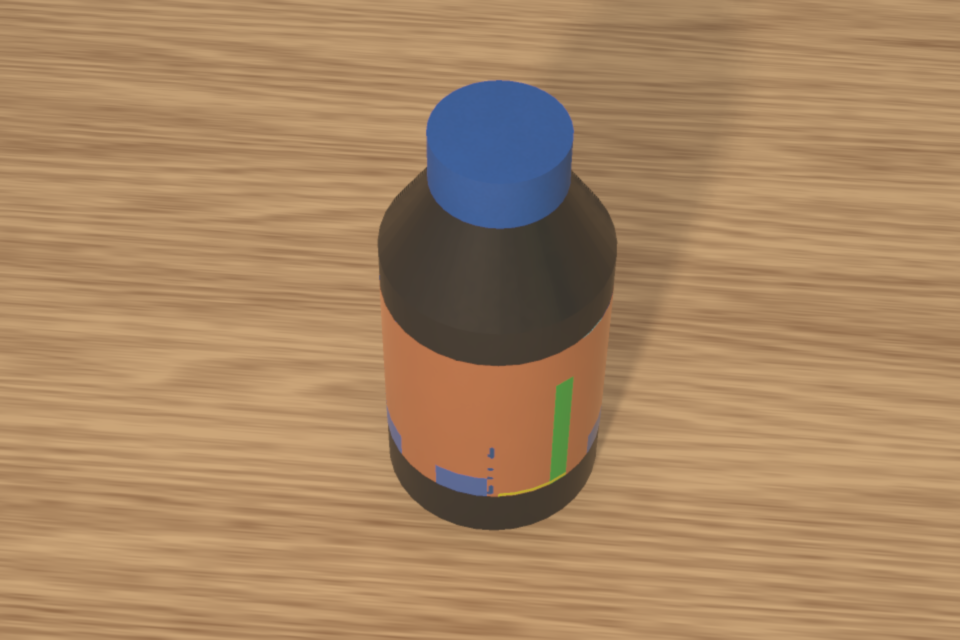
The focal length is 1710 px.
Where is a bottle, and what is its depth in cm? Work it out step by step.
Pixel: (495, 312)
Edges: (381, 310), (612, 299)
Span in the image = sqrt((612 - 381)^2 + (310 - 299)^2) = 231 px
Physical span: about 5.0 cm
Depth = focal length * physical span / span in the image = 1710 * 5.0 / 231 = 37.0 cm
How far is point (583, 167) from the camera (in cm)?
49.4
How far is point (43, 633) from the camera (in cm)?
39.7
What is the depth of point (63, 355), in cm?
44.9
